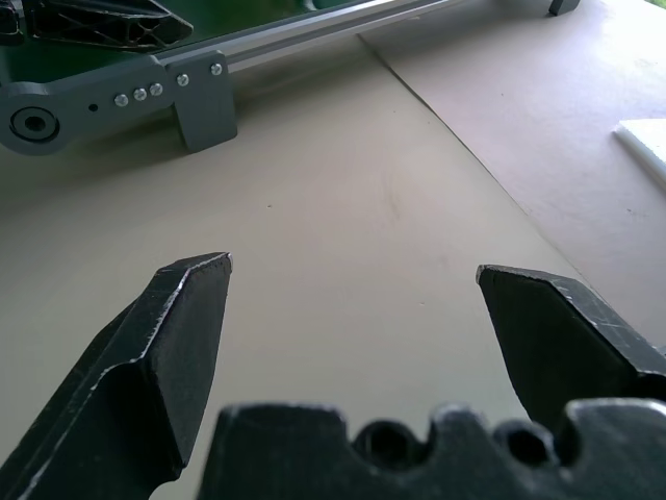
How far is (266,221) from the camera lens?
271 millimetres

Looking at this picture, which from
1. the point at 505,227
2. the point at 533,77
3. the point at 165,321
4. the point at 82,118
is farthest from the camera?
the point at 533,77

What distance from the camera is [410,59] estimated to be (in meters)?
0.403

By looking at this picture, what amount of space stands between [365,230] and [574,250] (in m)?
0.139

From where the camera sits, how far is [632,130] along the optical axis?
1.119 ft

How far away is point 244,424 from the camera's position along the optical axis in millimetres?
49

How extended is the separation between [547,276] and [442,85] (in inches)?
13.58

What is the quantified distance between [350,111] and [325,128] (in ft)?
0.106

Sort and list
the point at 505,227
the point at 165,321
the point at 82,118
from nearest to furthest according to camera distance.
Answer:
the point at 165,321
the point at 82,118
the point at 505,227

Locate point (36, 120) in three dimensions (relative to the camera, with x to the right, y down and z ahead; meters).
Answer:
(-0.156, -0.070, 0.217)

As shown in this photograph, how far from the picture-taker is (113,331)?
0.064m

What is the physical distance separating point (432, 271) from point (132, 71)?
0.211 meters

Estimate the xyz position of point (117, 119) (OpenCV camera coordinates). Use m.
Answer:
(-0.125, -0.078, 0.240)

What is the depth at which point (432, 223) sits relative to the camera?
278mm

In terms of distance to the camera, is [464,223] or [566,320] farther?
[464,223]

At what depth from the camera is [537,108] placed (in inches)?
14.45

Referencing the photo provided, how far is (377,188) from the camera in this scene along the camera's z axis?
29.6 cm

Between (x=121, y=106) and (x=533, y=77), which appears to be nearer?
(x=121, y=106)

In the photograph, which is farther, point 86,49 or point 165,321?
point 86,49

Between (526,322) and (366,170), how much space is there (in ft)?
0.771

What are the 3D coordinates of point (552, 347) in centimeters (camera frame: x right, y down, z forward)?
(4.1, 1.8, 7.5)

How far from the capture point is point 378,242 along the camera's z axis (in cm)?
26.6

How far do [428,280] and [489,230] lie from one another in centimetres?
6.4
